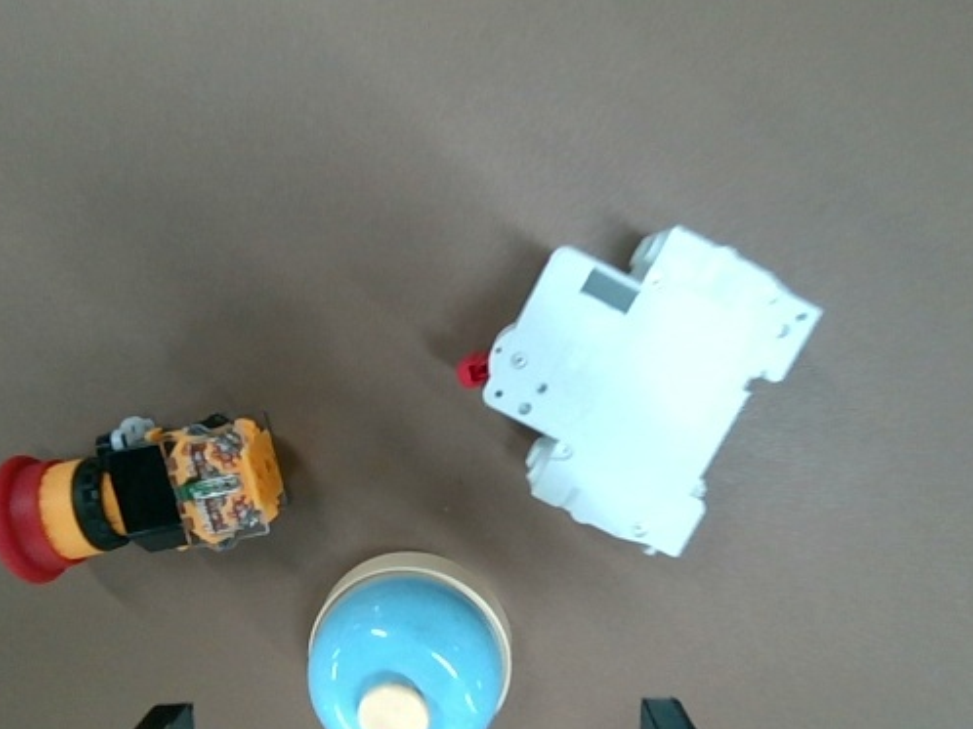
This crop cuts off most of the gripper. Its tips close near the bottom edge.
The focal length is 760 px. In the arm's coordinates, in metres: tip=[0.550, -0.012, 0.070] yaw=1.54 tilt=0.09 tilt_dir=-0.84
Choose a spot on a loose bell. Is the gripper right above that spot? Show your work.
Loose bell: at (411, 661)
Where the gripper would land: (439, 616)
Gap right in the picture ≈ -0.007 m
Gap up in the picture ≈ -0.009 m
Picture right, in the arm's axes = (cos(yaw), sin(yaw)) = (cos(1.54), sin(1.54)) = (0.031, 1.000)
Picture up, in the arm's axes = (-sin(yaw), cos(yaw)) = (-1.000, 0.031)
Move = gap right × picture right + gap up × picture up = -0.007 × (0.031, 1.000) + (-0.009) × (-1.000, 0.031) = (0.009, -0.007) m
Goal = tip + move = (0.550, -0.012) + (0.009, -0.007) = (0.559, -0.019) m
Length of the move = √(0.009² + (-0.007)²) = 0.011 m
Lined up (within 0.02 m)? 0.011 < 0.02, so yes
